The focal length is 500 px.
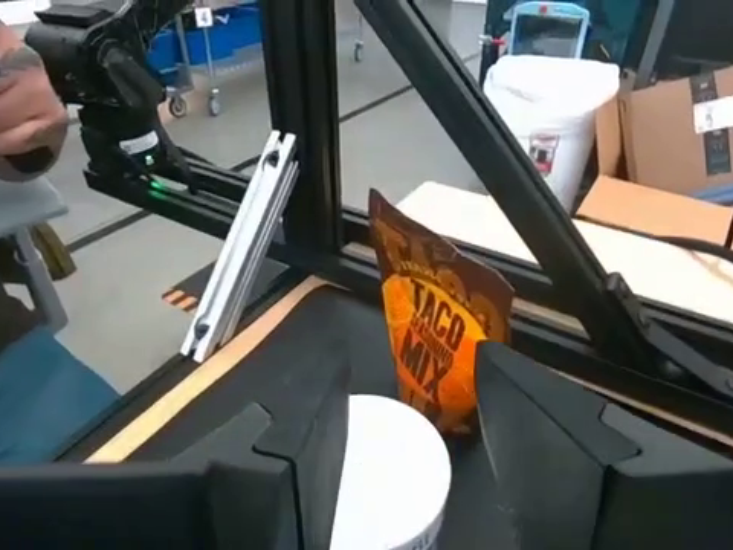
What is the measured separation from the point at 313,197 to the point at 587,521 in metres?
0.29

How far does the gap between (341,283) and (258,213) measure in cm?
7.9

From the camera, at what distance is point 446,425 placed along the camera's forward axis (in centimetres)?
24.1

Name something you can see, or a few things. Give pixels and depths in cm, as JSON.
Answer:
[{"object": "white lid", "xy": [387, 457], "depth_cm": 12.3}, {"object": "sachet", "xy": [439, 332], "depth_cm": 21.5}]

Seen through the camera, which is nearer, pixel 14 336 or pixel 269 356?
pixel 269 356

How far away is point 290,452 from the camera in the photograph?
0.06 meters

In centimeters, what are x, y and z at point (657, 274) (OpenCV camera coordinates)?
(22.0, -0.1, 37.2)

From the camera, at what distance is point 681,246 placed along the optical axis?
0.40 metres

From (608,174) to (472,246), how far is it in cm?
177.1

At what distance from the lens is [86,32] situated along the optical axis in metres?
0.39

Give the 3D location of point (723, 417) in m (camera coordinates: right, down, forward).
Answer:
(0.182, 0.073, 0.250)

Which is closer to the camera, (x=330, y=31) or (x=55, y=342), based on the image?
(x=330, y=31)

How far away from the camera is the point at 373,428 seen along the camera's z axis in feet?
0.43

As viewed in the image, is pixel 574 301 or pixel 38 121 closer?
pixel 574 301

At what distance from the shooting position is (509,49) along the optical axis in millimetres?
2114

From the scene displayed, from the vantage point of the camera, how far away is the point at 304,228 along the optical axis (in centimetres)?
35.5

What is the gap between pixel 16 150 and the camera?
0.34 m

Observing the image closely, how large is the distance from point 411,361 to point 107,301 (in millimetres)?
1718
